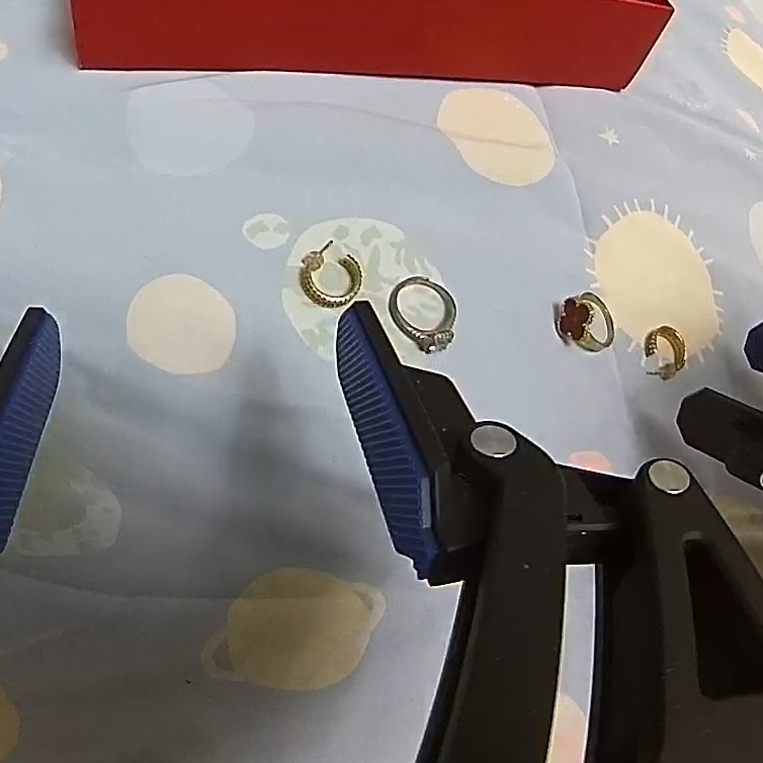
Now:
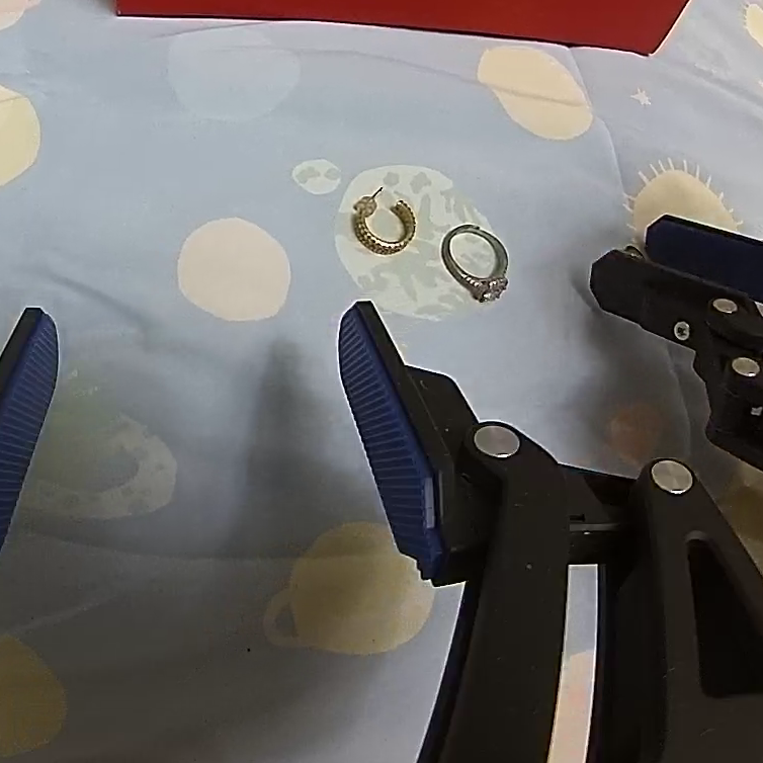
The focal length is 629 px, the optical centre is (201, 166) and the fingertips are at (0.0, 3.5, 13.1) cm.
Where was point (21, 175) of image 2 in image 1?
out of view
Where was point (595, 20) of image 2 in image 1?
[563, 59]
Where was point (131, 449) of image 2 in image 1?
[80, 493]
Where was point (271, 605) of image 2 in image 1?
[209, 642]
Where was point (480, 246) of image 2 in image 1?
[428, 297]
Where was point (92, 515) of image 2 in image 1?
[44, 553]
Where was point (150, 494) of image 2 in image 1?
[97, 535]
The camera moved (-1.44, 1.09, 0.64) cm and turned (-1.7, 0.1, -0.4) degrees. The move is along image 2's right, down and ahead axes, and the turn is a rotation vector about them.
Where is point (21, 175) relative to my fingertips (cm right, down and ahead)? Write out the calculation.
Same point in image 1: out of view, so can't triangulate
Estimated depth ≈ 17.5 cm
Right of the camera = (x - centre x) · depth / focal length = (21 - 201) · 17.5 / 629 = -5.0 cm
Down from the camera = (y - centre y) · depth / focal length = (175 - 166) · 17.5 / 629 = 0.3 cm
Offset = (right, down, depth) - fingertips = (-5.0, 0.3, 17.5) - (0.0, 3.5, 13.1) = (-5.0, -3.2, 4.4) cm
Would the fingertips close on that exact spot? no
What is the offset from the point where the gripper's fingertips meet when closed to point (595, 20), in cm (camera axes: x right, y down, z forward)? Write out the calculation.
Same point in image 1: (563, 59)
Lens distortion: too large to triangulate
Estimated depth ≈ 21.4 cm
Right of the camera ≈ 16.0 cm
Down from the camera ≈ -5.9 cm
Offset = (right, down, depth) - fingertips = (16.0, -5.9, 21.4) - (0.0, 3.5, 13.1) = (16.0, -9.4, 8.3) cm
Would the fingertips close on that exact spot? no
